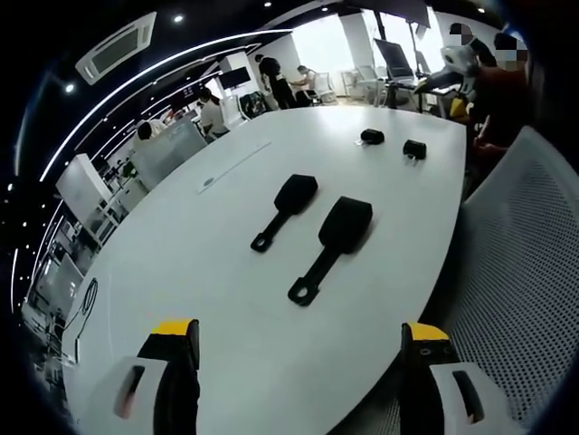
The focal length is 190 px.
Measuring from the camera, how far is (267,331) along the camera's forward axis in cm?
20.4

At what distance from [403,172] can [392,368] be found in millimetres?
320

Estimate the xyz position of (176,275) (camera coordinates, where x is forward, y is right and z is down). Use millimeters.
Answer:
(310, -233, 90)

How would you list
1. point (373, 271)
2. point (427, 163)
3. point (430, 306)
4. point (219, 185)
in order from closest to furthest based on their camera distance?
point (430, 306), point (373, 271), point (427, 163), point (219, 185)

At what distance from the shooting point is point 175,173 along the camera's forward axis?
31.56 inches

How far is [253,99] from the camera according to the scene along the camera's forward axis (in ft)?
7.115

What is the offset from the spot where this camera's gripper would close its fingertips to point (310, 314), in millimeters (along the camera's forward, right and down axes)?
(89, 11, 39)

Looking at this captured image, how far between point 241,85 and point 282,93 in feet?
3.061

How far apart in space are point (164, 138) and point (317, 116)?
34.00 inches

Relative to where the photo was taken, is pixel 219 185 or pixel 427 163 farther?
pixel 219 185

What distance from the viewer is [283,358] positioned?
6.97 inches

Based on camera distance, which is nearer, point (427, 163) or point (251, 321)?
point (251, 321)

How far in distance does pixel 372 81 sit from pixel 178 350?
2387mm

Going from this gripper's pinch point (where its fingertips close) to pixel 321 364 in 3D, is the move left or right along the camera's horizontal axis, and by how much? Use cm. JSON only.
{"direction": "right", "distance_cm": 2.1}

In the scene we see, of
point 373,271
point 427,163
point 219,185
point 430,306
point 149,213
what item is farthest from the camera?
point 149,213

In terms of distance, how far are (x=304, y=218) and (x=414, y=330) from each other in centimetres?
24.3

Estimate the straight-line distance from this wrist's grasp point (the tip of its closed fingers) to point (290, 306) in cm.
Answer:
10.8

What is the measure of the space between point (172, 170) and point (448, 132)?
124.6 cm

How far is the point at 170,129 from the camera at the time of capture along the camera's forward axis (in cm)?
82.8

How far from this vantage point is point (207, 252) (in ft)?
1.067

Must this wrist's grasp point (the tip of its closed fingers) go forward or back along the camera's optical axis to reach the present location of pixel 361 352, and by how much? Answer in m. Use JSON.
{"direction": "forward", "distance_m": 0.045}

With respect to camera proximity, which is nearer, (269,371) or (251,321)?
(269,371)

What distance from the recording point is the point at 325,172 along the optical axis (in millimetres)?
376

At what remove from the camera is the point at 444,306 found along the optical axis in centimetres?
15.6

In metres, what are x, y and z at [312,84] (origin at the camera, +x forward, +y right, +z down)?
(2.767, 0.269, -2.628)

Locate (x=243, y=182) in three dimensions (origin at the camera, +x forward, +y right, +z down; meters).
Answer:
(0.454, -0.134, -0.116)

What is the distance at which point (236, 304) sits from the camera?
0.240 m
